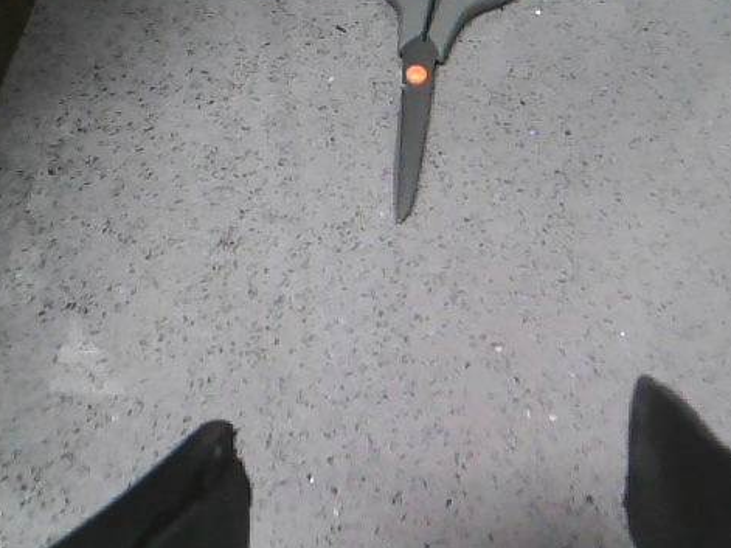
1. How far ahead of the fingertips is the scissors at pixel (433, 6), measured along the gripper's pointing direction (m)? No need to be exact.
Close to 0.31 meters.
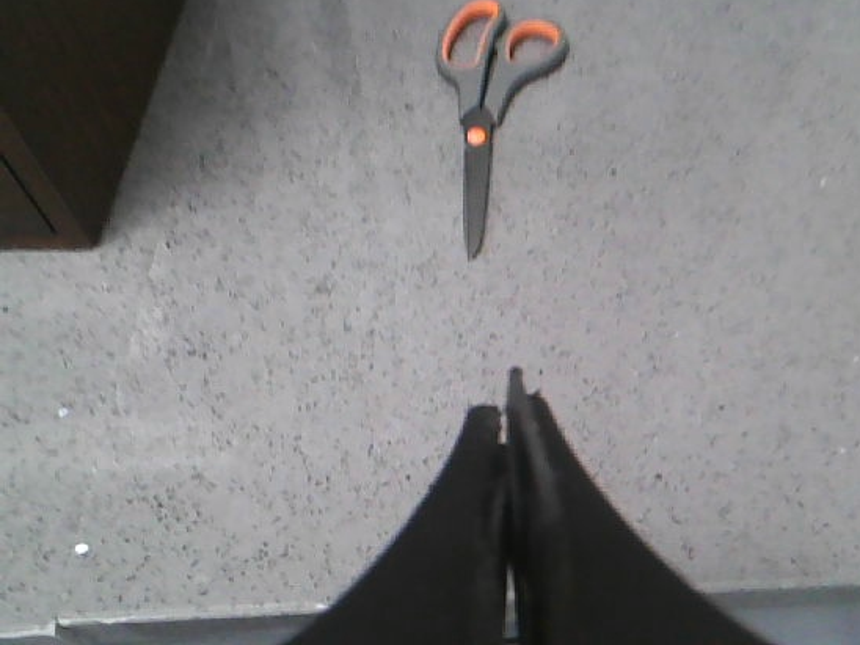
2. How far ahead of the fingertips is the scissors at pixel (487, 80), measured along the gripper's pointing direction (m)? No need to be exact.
Close to 0.37 meters.
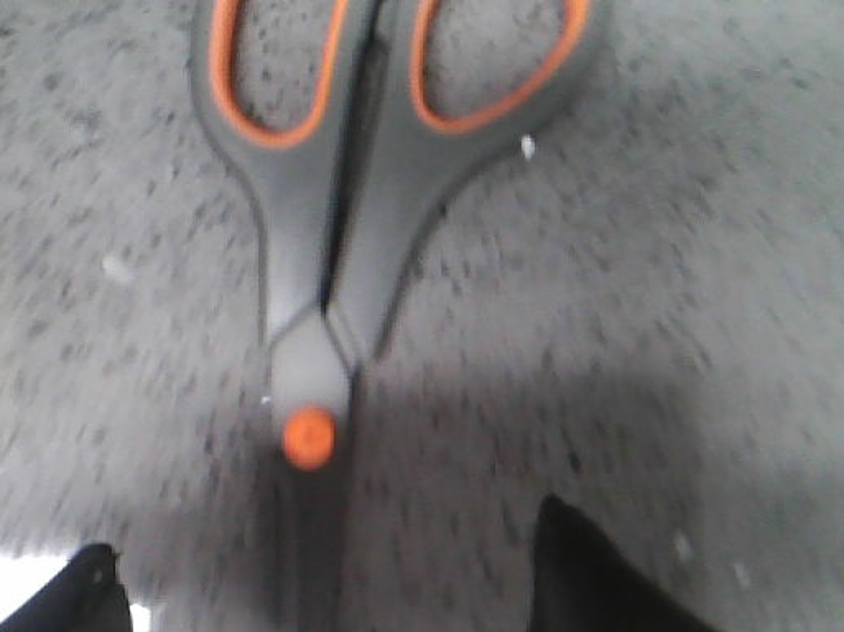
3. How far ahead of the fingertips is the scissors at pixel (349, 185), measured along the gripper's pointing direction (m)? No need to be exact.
Close to 0.07 meters.
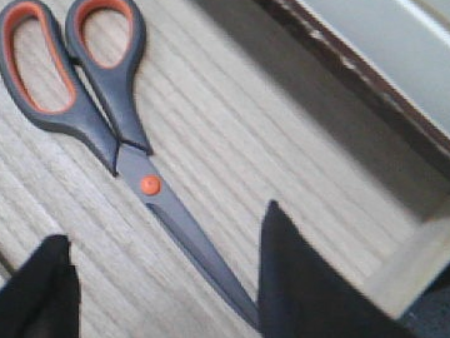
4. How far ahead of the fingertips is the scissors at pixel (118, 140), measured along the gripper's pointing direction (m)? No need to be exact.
Close to 0.17 meters.
